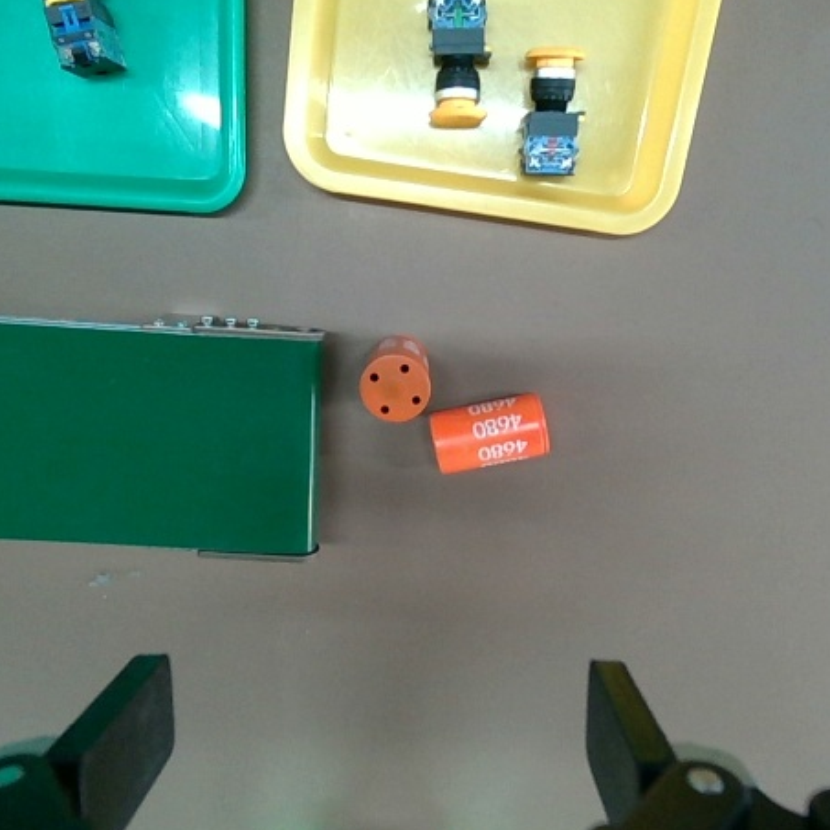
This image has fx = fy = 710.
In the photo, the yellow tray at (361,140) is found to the left of the gripper.
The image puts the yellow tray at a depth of 48.7 centimetres.
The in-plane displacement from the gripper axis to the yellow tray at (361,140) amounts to 3.5 centimetres to the left and 21.3 centimetres up.
